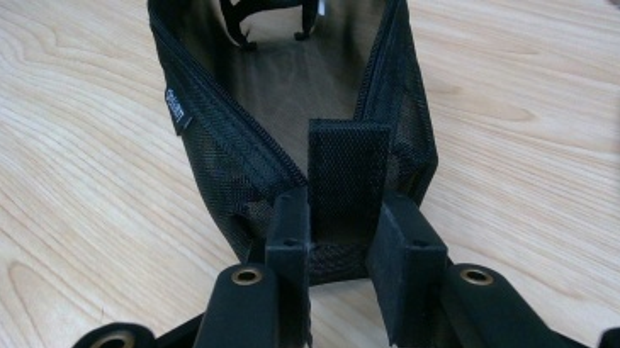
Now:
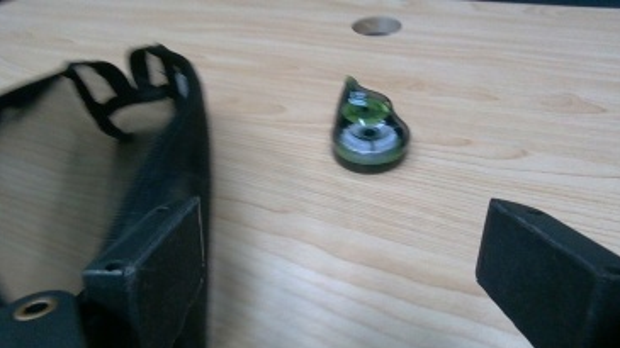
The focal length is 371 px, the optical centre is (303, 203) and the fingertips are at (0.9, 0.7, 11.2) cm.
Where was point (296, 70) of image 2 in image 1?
[535, 56]
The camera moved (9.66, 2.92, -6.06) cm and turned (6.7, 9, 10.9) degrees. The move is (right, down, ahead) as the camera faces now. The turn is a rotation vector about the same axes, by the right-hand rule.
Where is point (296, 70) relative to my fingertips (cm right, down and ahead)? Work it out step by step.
Match in image 1: (535, 56)
Lens distortion: small
With the camera's turn undone = (535, 56) rotated by (-6.7, -9, -10.9) degrees = (430, 82)
Shift in x = 430 − 296 = 134 px
Pixels from centre = 430 − 303 = 127 px
Depth = (focal length × move right − pixels from centre × move ahead) ÷ shift = (371 × 9.66 − 127 × (-6.06)) ÷ 134 = (3583.86 − (-769.62)) ÷ 134 = 4353.48 ÷ 134 = 32.5 cm
Right of the camera = (x − centre x) × depth ÷ focal length = (296 − 303) × 32.5 ÷ 371 = -0.6 cm
Down from the camera = (y − centre y) × depth ÷ focal length = (70 − 203) × 32.5 ÷ 371 = -11.7 cm
Offset = (right, down, depth) − fingertips = (-0.6, -11.7, 32.5) − (0.9, 0.7, 11.2) = (-1.5, -12.4, 21.3) cm
Between the fingers? no
